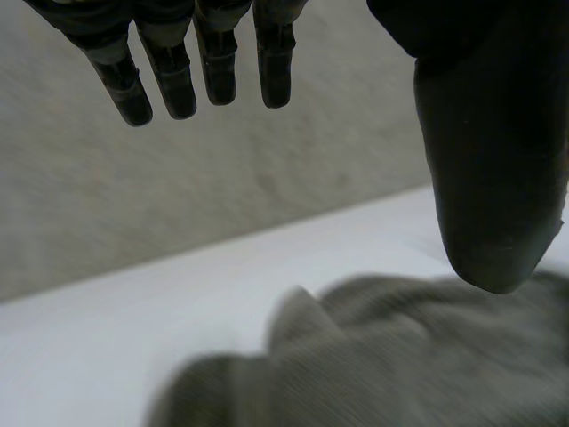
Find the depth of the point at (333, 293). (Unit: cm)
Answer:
40.3 centimeters
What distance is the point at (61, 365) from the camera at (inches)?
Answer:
16.4 inches
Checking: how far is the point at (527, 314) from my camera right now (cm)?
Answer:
33.5 centimeters
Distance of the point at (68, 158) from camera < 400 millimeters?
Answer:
no
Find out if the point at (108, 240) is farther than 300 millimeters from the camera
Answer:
yes
